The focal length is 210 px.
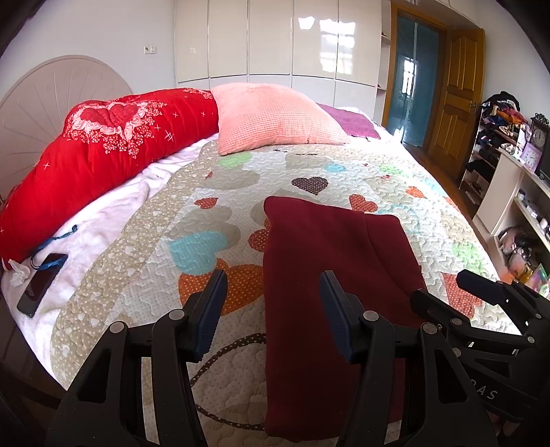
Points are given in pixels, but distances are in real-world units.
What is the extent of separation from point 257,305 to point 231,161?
1.301 ft

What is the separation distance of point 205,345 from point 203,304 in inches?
0.78

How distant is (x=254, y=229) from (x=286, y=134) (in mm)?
369

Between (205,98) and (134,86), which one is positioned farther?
(134,86)

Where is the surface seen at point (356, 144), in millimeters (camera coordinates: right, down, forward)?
(292, -282, 659)

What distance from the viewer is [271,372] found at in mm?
131

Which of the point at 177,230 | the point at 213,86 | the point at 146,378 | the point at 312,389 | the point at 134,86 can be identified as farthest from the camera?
the point at 213,86

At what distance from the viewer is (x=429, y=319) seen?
0.099 meters

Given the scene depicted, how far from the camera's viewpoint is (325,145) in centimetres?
61.1

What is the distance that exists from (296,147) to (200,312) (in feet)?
1.926

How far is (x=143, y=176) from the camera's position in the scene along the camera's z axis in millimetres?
457

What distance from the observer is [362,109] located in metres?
1.766

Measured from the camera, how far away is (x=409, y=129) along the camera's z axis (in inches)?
97.61

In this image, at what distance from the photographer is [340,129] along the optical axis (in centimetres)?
60.2

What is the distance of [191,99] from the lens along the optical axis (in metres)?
0.604

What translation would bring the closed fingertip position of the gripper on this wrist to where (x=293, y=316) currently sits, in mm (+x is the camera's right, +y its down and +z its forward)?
(17, 38, 28)

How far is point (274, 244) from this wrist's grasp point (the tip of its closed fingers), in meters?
0.083

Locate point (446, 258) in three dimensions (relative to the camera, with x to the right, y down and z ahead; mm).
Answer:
(293, 56, 265)

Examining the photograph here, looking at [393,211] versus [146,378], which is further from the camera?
[393,211]

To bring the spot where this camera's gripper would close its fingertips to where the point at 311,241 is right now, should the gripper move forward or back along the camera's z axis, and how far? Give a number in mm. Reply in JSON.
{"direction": "forward", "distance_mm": 86}

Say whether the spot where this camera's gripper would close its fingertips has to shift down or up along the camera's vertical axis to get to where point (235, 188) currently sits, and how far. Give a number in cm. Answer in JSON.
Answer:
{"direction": "up", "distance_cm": 10.9}

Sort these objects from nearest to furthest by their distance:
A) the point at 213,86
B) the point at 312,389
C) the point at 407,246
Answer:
the point at 312,389 → the point at 407,246 → the point at 213,86

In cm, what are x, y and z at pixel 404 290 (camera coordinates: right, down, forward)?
(12.9, 6.4, 17.1)

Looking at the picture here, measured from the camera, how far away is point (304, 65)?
1564 mm

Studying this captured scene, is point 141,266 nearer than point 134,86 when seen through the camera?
Yes

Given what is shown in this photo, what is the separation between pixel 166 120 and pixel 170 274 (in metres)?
0.477

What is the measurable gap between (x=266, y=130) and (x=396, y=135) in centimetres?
293.2
